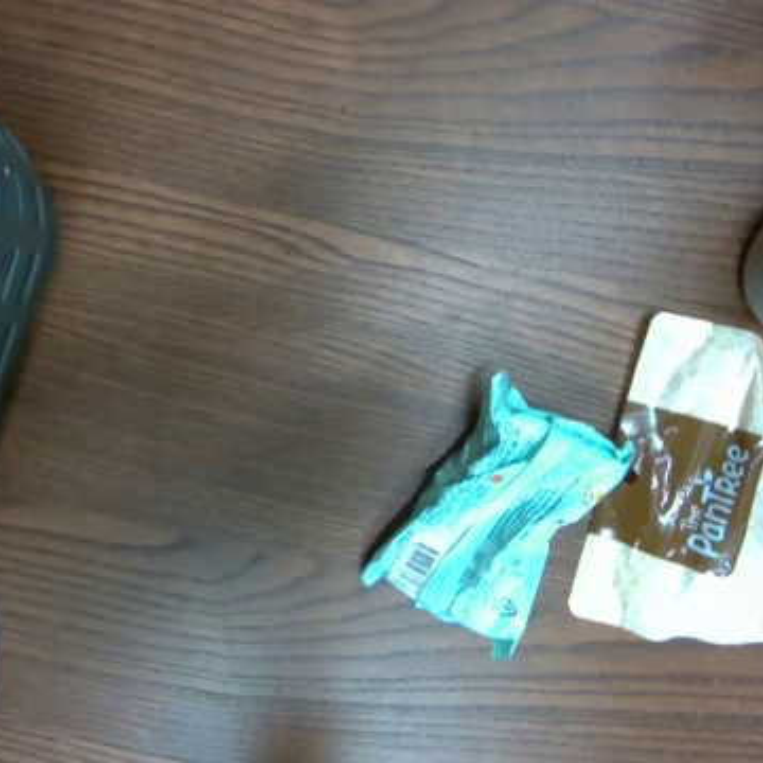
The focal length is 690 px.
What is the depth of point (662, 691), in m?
0.355
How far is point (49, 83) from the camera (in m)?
0.315
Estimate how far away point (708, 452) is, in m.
0.328
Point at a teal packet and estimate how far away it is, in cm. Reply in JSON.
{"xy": [535, 467], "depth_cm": 30.7}
